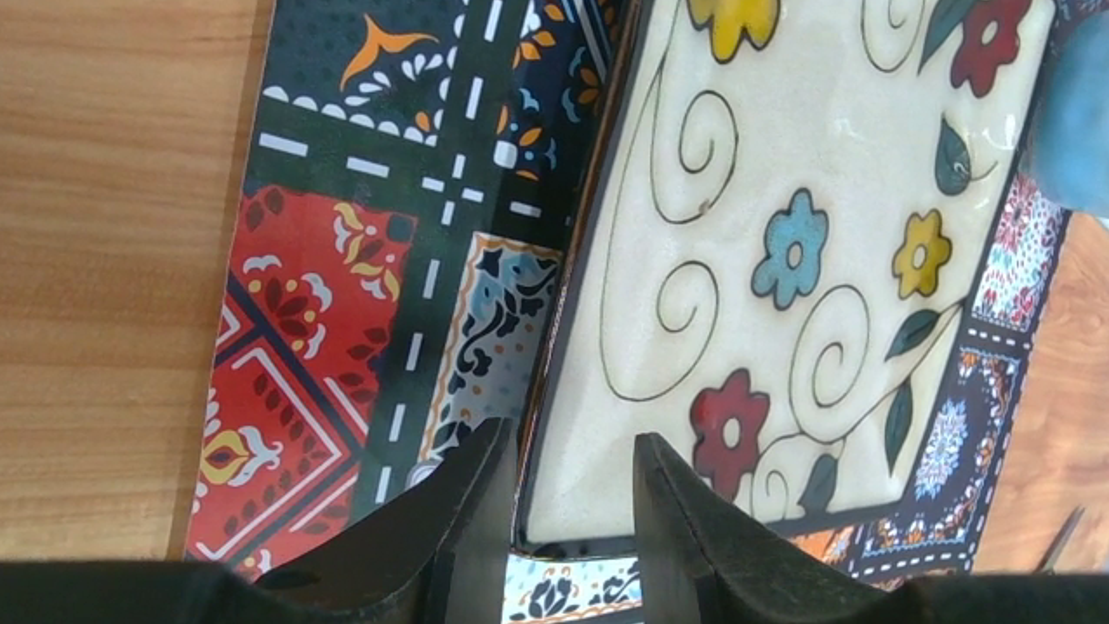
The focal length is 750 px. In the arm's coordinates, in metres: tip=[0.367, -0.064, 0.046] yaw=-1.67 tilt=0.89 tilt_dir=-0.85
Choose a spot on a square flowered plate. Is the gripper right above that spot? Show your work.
Square flowered plate: at (833, 59)
Spot straight below the gripper: (475, 395)
Error right in the picture ≈ 0.113 m
Error up in the picture ≈ 0.082 m
Picture right, in the arm's axes = (cos(yaw), sin(yaw)) = (cos(-1.67), sin(-1.67)) = (-0.099, -0.995)
Picture up, in the arm's axes = (-sin(yaw), cos(yaw)) = (0.995, -0.099)
Move = error right × picture right + error up × picture up = 0.113 × (-0.099, -0.995) + 0.082 × (0.995, -0.099) = (0.070, -0.121) m
Goal = tip + move = (0.367, -0.064) + (0.070, -0.121) = (0.437, -0.185) m
Length of the move = √(0.070² + (-0.121)²) = 0.140 m
Lined up (within 0.02 m)? 0.140 ≥ 0.02, so no
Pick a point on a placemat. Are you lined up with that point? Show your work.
Placemat: at (444, 35)
Spot straight below the gripper: (475, 395)
Error right in the picture ≈ -0.009 m
Error up in the picture ≈ 0.078 m
Picture right, in the arm's axes = (cos(yaw), sin(yaw)) = (cos(-1.67), sin(-1.67)) = (-0.099, -0.995)
Picture up, in the arm's axes = (-sin(yaw), cos(yaw)) = (0.995, -0.099)
Move = error right × picture right + error up × picture up = -0.009 × (-0.099, -0.995) + 0.078 × (0.995, -0.099) = (0.079, 0.001) m
Goal = tip + move = (0.367, -0.064) + (0.079, 0.001) = (0.446, -0.063) m
Length of the move = √(0.079² + 0.001²) = 0.079 m
Lined up (within 0.02 m)? 0.079 ≥ 0.02, so no
